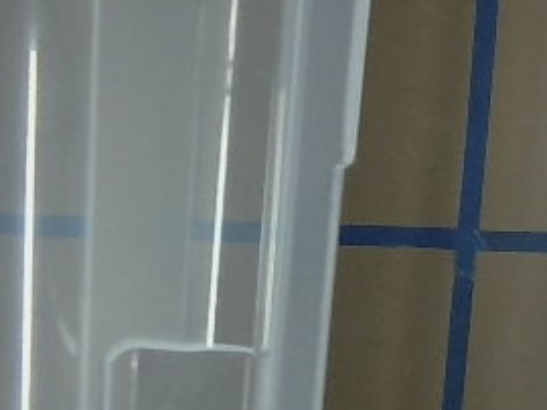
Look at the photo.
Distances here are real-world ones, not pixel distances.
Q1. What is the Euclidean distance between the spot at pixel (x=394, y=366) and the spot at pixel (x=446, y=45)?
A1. Roughly 0.152 metres.

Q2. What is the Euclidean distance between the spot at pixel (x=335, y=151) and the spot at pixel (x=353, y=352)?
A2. Roughly 0.243 metres.

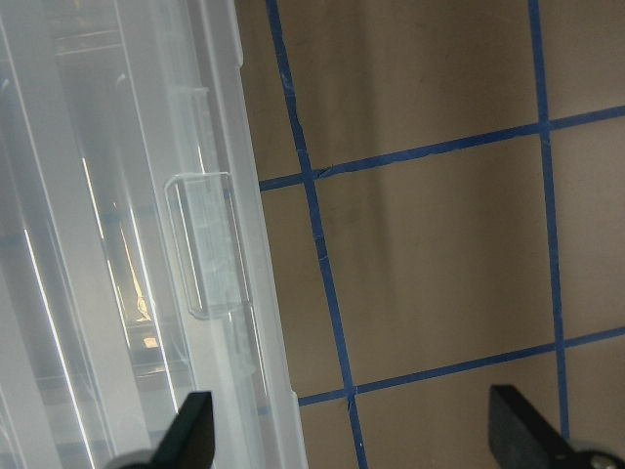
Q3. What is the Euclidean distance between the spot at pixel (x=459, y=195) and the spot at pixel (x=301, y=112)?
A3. Roughly 0.177 metres.

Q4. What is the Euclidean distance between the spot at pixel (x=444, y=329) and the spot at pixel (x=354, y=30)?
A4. Roughly 0.314 metres.

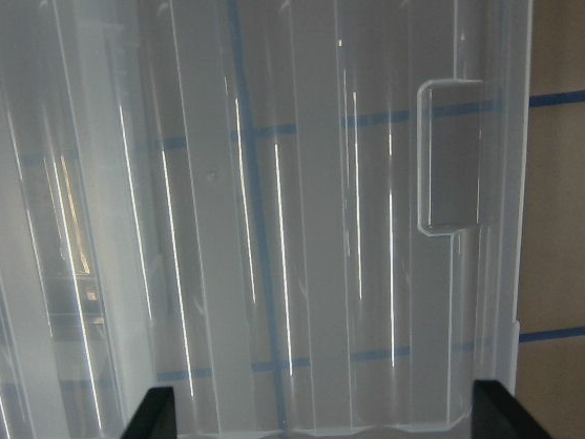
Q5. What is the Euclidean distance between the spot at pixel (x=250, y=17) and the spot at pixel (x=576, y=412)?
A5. Roughly 0.531 metres.

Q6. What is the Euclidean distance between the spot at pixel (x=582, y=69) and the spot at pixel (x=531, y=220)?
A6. Roughly 0.143 metres.

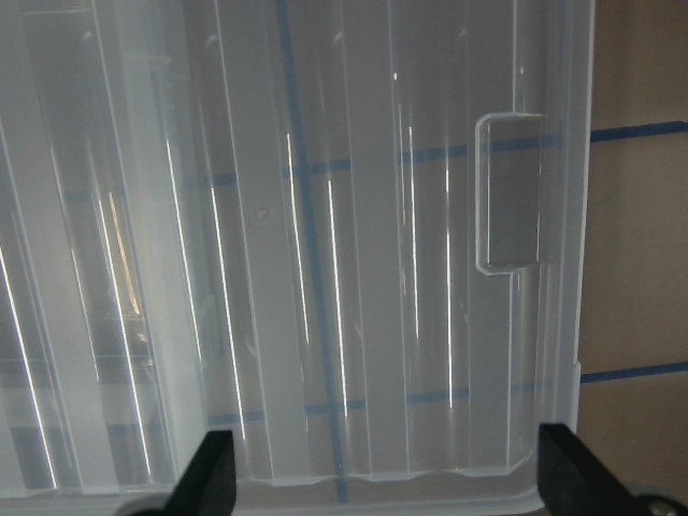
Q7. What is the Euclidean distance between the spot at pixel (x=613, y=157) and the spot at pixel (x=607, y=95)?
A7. Roughly 0.055 metres.

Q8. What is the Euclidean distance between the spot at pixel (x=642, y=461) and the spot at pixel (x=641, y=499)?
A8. Roughly 0.528 metres.

